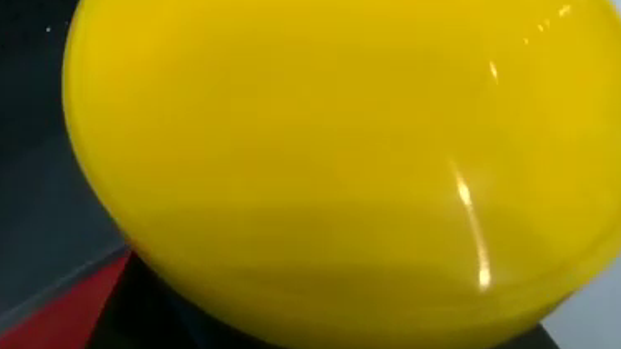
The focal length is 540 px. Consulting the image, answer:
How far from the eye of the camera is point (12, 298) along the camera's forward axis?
326 millimetres

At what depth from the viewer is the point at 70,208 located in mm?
387

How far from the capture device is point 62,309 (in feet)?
1.060

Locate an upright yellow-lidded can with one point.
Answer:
(364, 118)

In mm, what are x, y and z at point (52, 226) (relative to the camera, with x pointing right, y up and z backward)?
(-185, -38, -374)

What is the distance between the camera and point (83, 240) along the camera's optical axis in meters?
0.365

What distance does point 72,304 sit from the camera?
12.85 inches

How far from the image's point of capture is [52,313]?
32.0 centimetres

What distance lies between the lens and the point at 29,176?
411 mm

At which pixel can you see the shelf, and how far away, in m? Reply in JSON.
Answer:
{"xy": [9, 326], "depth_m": 0.309}

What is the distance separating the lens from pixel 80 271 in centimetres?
34.0
